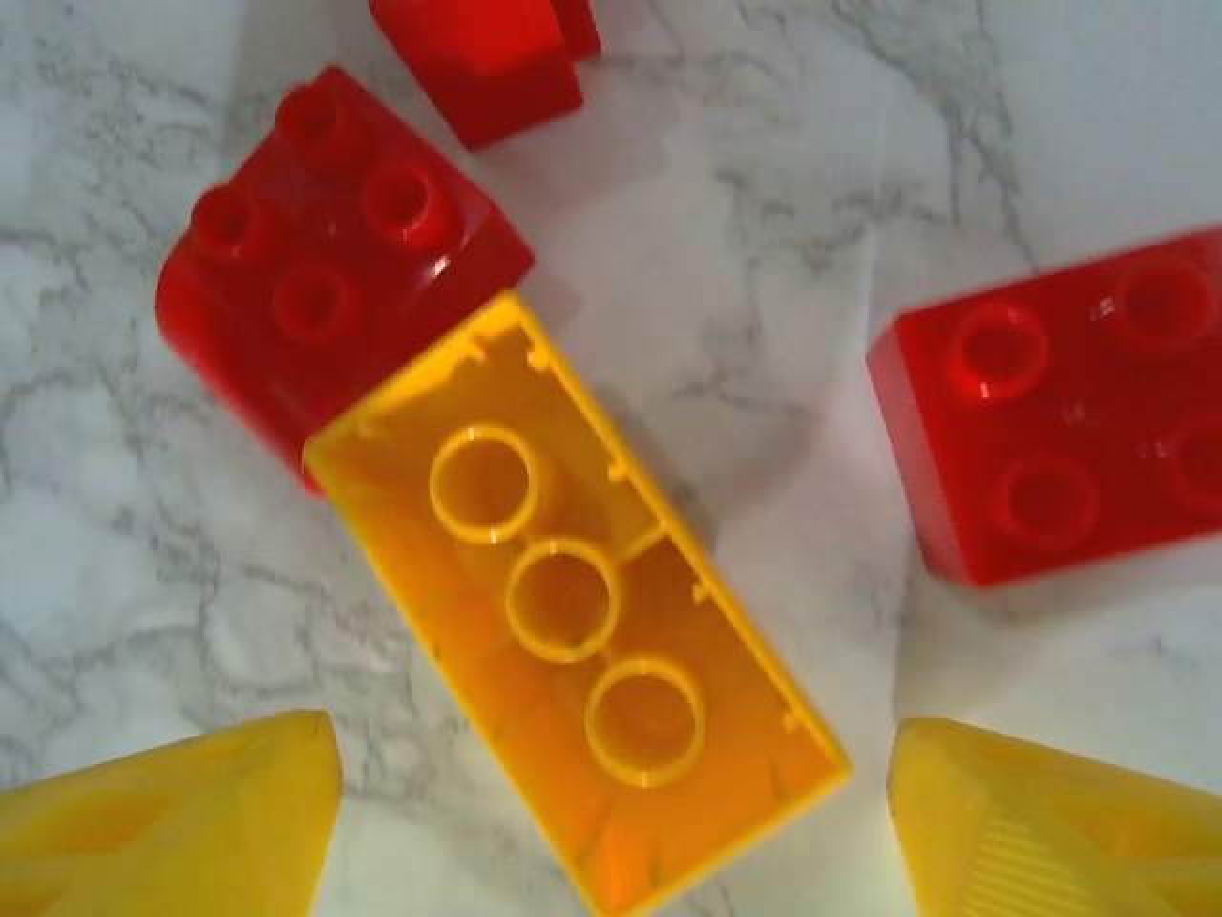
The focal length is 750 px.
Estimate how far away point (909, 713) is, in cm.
9.7
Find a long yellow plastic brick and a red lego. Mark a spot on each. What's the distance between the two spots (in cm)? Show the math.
Long yellow plastic brick: at (655, 736), depth: about 8.1 cm
Red lego: at (1051, 402), depth: about 7.7 cm
Difference in the image plane: about 5.4 cm
Depth difference = 8.1 - 7.7 = 0.4 cm
Distance = sqrt(difference in the image plane^2 + depth difference^2) = sqrt(5.4^2 + 0.4^2) = 5.4 cm
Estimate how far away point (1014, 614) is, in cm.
9.6
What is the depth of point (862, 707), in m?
0.098
